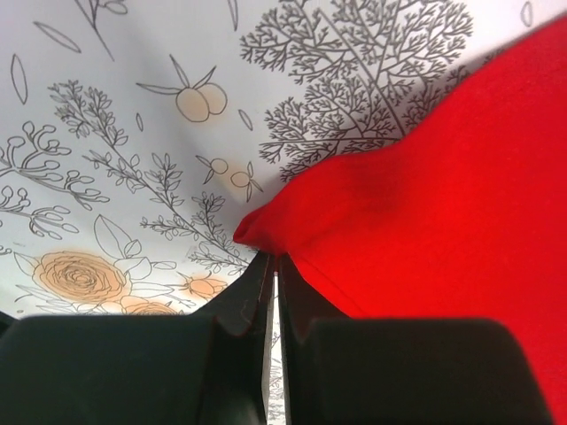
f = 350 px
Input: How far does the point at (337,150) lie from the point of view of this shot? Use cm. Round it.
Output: 12 cm
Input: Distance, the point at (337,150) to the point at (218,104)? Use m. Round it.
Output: 0.04 m
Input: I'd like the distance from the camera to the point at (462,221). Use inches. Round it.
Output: 6 in
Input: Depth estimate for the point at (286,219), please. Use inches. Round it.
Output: 5 in
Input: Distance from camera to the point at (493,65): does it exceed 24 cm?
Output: no
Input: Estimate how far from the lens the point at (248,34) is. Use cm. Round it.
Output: 9 cm
